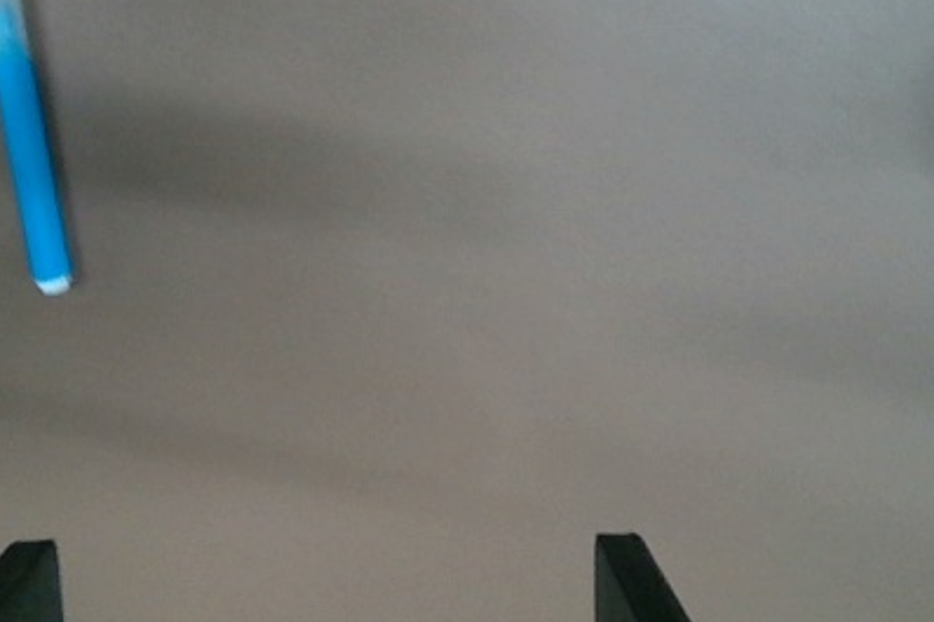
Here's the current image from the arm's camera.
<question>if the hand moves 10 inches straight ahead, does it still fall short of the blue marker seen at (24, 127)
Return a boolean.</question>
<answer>false</answer>
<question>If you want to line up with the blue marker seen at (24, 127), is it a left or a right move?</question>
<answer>left</answer>
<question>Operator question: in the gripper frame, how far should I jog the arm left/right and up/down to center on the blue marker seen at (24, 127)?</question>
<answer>5.1 inches left / 2.9 inches up</answer>
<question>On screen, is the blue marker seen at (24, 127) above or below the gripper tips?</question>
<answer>above</answer>
